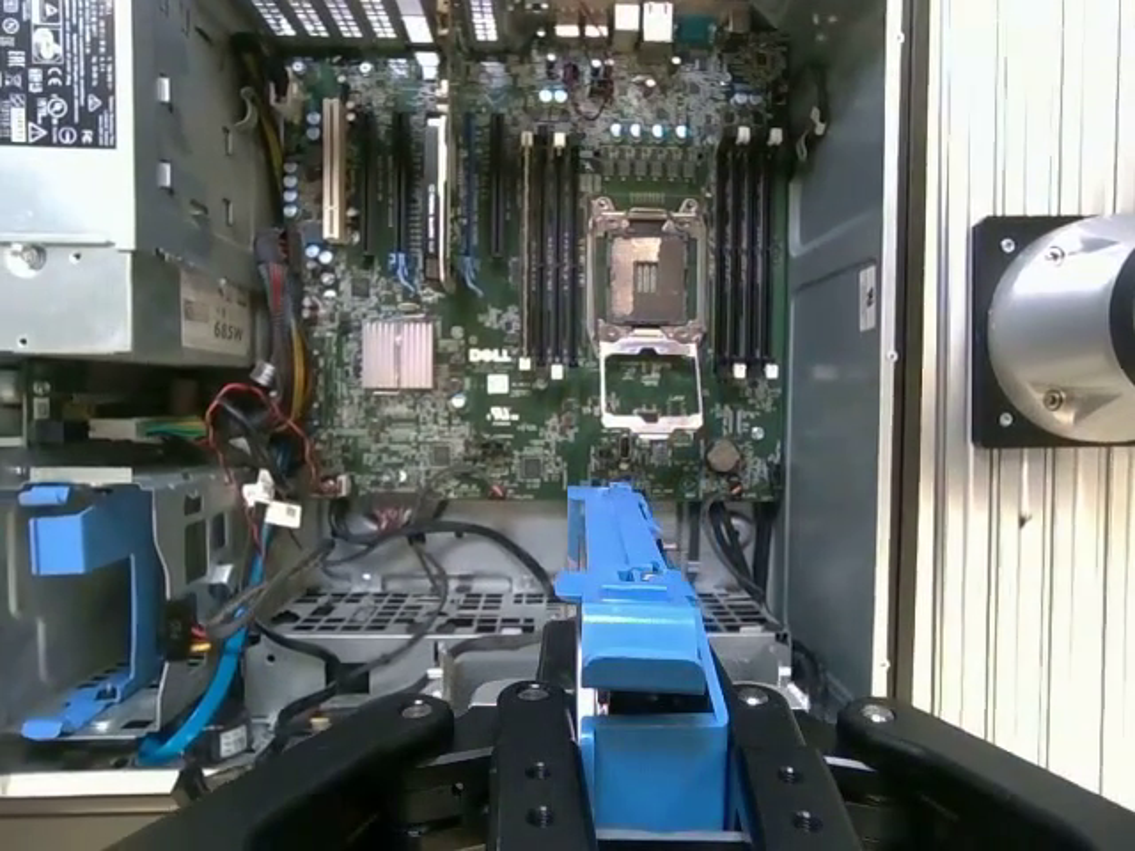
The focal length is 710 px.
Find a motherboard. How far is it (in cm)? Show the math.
Pixel: (538, 231)
Edges: (302, 261), (782, 261)
Apparent size = 782 - 302 = 480 px
Real size ≈ 30.8 cm
Depth = focal length × real size / apparent size = 710 × 30.8 / 480 = 45.6 cm
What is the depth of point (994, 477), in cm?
50.3
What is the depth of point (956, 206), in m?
0.489
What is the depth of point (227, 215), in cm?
38.8
